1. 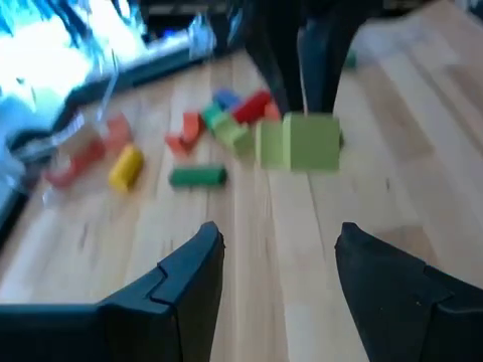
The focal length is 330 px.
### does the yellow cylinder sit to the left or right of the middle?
left

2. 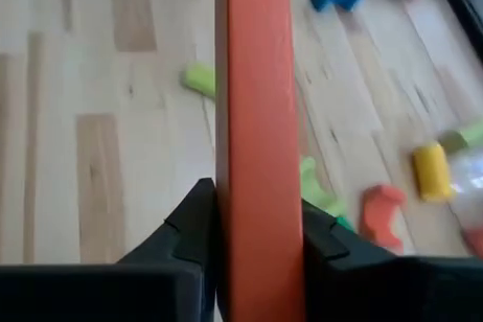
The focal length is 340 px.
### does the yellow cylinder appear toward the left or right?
right

